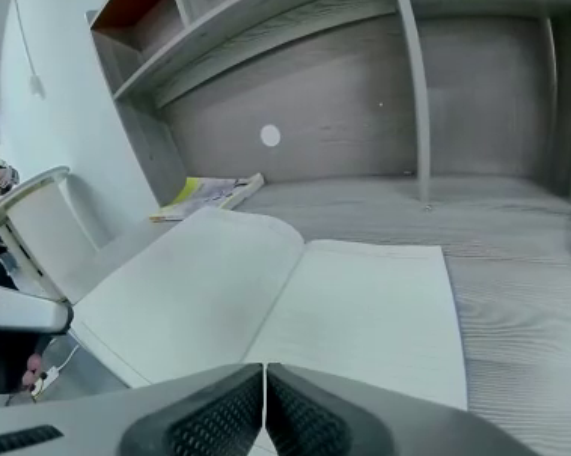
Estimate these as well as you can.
(1) Tell me how far into the scene the point at (192, 196) sits, measured from the camera. In mm, please. No need to be exact.
Solution: 603 mm.
(2) Which one is closer to the lens, the point at (285, 325) or the notebook located at (300, 291), in this image?
Solution: The point at (285, 325).
(3) I need to know which is nearer the camera, the point at (473, 160) or the point at (151, 232).
Solution: The point at (473, 160).
(4) Now find how far the point at (473, 160) is from the notebook located at (300, 291). In mm, please. No need to be exact.
Solution: 403 mm.
